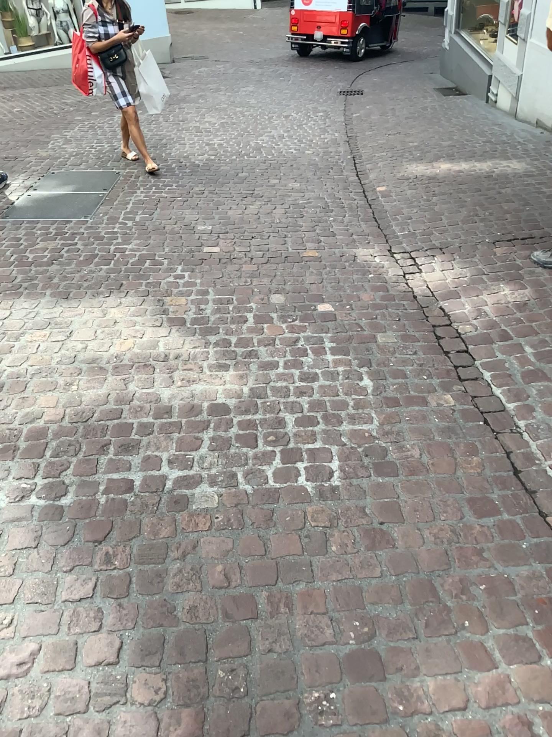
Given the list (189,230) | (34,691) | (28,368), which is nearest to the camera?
(34,691)

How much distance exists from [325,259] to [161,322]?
1172 millimetres

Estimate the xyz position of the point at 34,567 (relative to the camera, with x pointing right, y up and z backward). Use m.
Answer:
(-0.69, -0.60, -1.77)

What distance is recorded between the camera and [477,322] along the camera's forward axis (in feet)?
9.72

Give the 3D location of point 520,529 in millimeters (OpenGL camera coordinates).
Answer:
(755, -519, -1881)

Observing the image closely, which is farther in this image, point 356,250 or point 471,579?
point 356,250

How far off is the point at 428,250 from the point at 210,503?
2.40 metres

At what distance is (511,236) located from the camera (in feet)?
12.6

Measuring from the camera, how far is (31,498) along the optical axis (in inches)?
78.9

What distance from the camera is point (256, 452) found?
86.5 inches

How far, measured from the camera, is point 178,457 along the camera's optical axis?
217 cm

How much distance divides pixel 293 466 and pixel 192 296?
4.70 ft

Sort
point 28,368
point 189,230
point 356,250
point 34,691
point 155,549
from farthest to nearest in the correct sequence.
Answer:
point 189,230 > point 356,250 > point 28,368 > point 155,549 > point 34,691

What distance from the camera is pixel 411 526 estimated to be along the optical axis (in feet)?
6.22

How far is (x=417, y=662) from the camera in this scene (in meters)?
1.51

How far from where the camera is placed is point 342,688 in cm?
146

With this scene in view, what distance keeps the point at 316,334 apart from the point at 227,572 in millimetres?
1410

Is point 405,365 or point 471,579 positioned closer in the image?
point 471,579

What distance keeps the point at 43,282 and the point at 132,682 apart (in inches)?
98.1

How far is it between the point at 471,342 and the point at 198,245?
1.88m

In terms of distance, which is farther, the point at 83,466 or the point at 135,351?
the point at 135,351

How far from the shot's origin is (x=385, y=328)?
2.96 metres

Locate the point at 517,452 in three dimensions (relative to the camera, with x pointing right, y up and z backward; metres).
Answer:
(0.87, -0.33, -2.19)
